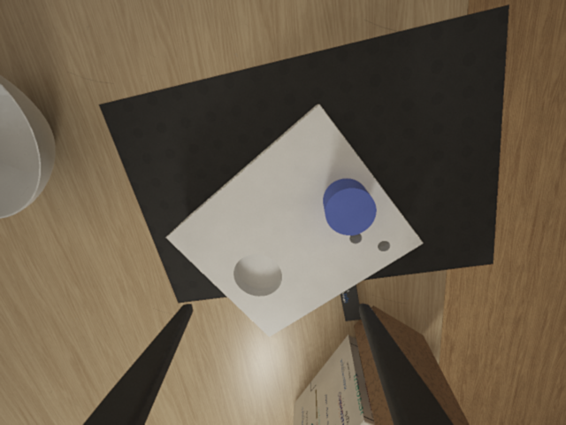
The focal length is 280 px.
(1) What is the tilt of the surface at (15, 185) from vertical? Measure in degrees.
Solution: 39 degrees.
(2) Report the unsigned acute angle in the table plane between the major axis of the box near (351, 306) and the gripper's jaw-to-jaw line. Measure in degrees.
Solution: 78 degrees.
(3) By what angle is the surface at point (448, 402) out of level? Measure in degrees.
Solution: 90 degrees.
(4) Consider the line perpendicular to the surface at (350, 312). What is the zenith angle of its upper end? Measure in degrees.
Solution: 0 degrees.
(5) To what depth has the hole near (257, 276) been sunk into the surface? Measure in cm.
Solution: 1.4 centimeters.
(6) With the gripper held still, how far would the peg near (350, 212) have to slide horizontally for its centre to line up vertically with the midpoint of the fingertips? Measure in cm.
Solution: 6.1 centimeters.
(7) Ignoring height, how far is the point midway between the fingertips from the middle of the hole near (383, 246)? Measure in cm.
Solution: 9.7 centimeters.
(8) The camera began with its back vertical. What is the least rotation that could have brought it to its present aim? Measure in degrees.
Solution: 69 degrees.
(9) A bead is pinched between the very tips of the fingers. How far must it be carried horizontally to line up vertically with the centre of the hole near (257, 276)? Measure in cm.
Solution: 6.7 centimeters.
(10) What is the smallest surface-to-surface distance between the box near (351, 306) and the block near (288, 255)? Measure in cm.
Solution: 2.0 centimeters.
